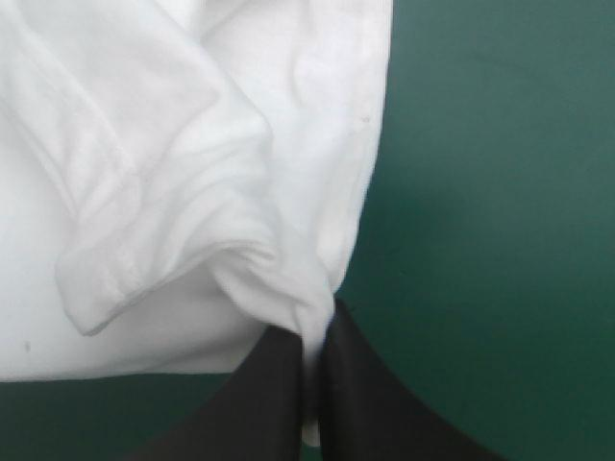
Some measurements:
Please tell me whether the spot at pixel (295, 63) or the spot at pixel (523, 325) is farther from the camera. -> the spot at pixel (523, 325)
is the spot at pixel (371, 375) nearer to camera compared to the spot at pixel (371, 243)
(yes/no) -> yes
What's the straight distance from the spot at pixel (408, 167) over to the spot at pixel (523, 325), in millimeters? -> 79 millimeters
